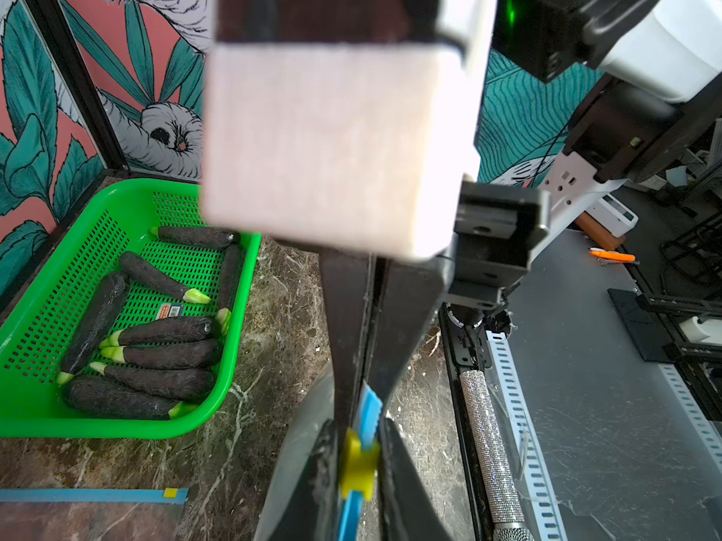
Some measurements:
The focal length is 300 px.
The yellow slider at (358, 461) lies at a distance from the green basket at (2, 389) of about 48.3 centimetres.
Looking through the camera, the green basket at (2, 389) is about 34.0 centimetres away.
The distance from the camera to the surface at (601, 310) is 69.3 centimetres.
